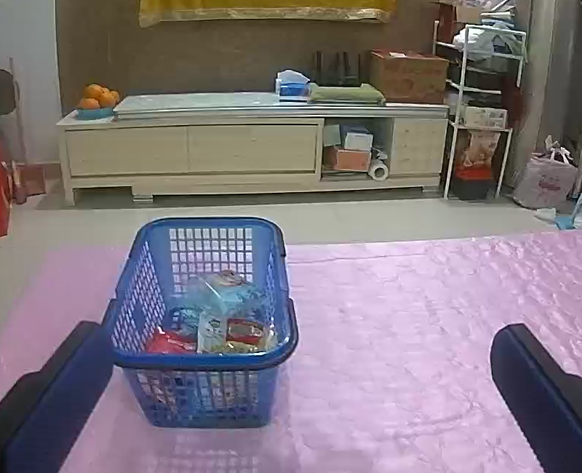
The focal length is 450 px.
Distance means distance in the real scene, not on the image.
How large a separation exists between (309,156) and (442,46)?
81.6cm

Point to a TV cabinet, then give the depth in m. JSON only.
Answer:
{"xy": [257, 142], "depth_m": 1.713}

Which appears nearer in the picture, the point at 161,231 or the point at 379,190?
the point at 161,231

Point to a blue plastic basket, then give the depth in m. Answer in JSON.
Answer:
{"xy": [213, 389], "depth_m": 0.373}

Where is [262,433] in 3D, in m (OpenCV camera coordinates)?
(-0.029, 0.196, 0.414)

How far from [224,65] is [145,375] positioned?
5.749 feet

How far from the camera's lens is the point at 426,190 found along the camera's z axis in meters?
1.965

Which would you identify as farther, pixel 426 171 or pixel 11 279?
pixel 426 171

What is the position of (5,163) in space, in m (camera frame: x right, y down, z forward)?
(-1.233, -0.284, 1.623)

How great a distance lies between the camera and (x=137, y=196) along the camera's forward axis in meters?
1.759

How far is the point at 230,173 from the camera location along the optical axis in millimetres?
1759

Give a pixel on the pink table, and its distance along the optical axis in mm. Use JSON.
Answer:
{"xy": [439, 360], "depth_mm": 505}

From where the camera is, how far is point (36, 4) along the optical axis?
1560 mm

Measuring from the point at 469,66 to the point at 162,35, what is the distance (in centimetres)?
132.7

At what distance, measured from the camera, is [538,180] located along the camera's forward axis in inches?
68.84

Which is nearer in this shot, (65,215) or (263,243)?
(263,243)

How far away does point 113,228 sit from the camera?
1.589 meters

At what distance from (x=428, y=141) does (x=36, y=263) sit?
5.273 ft

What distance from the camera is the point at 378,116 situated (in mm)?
1737

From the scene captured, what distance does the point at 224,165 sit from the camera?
5.708 feet
